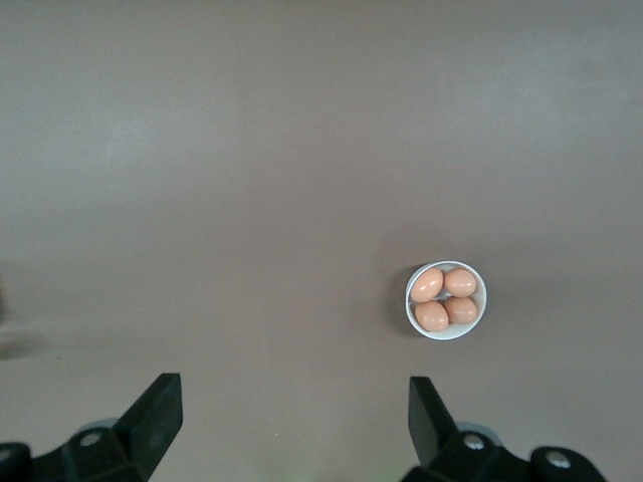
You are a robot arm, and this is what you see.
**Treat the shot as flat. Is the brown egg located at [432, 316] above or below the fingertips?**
In the shot, the brown egg located at [432, 316] is above the fingertips.

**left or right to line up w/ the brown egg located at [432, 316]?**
I'd say right.

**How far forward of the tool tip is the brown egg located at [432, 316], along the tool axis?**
About 38.4 centimeters along the axis.

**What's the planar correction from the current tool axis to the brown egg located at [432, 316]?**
Move 17.0 centimeters right and 9.2 centimeters down.

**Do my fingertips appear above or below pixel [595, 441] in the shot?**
The fingertips appear above pixel [595, 441] in the shot.

